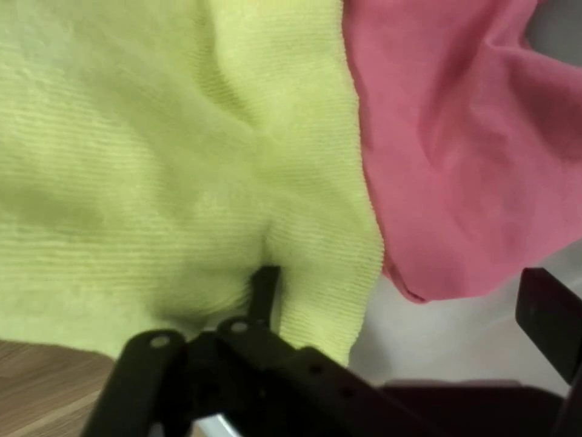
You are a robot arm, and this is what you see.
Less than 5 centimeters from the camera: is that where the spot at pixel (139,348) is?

no

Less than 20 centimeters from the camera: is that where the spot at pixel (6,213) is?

yes

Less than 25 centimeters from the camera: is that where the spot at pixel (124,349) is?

yes

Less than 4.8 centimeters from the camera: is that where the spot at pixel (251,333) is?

no

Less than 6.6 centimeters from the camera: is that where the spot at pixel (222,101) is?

no

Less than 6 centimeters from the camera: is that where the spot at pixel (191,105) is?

no

